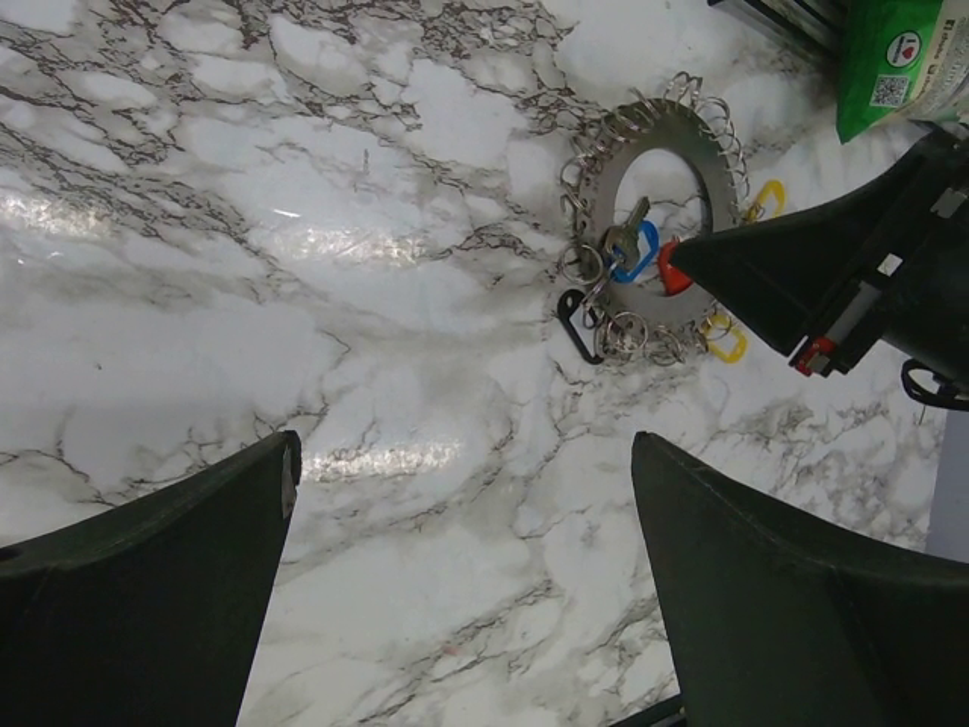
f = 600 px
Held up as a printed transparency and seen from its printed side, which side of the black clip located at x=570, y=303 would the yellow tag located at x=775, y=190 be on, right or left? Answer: right
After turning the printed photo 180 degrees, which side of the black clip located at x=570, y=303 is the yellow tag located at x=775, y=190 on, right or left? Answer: left
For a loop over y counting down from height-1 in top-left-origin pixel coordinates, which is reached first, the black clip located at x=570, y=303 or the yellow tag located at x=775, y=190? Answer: the black clip
